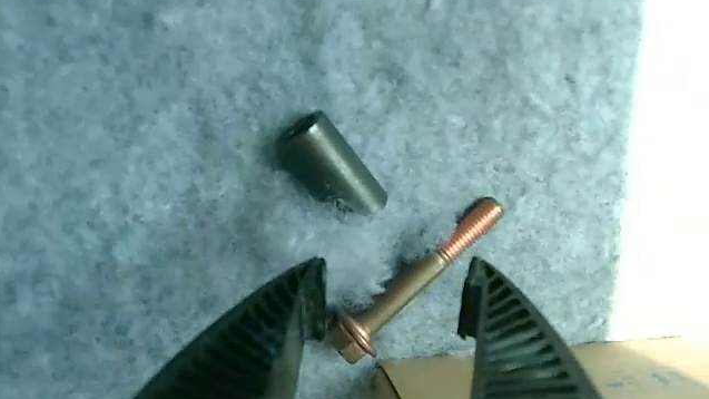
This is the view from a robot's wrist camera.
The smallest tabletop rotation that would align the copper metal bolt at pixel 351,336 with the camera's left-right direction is 38°.
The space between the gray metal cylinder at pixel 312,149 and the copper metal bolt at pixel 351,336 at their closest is 0.028 m.
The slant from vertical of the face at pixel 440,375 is 1°.
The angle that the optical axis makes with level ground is 66°.
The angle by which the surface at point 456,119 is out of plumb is 90°.
